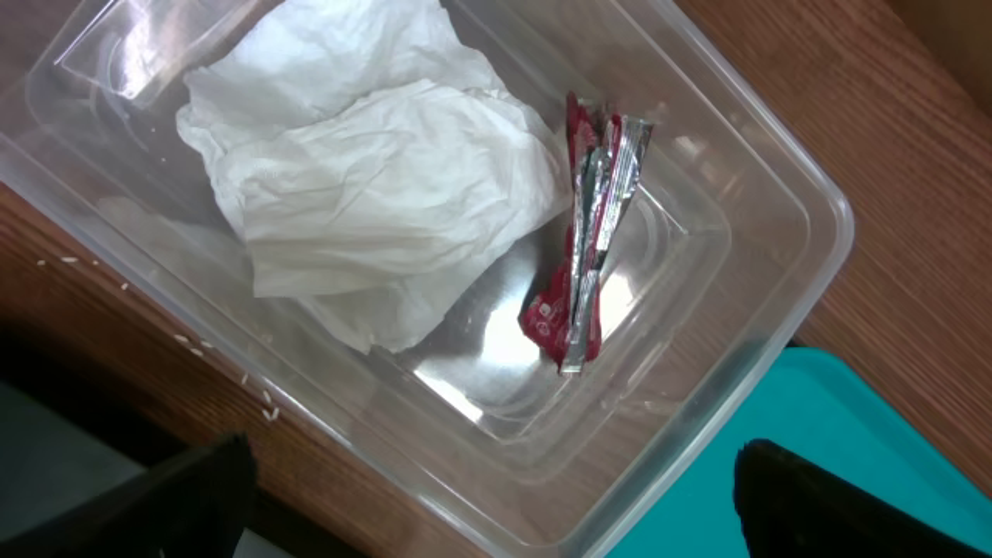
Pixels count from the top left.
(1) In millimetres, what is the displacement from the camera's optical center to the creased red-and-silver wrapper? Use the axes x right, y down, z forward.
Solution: (43, -58, 197)
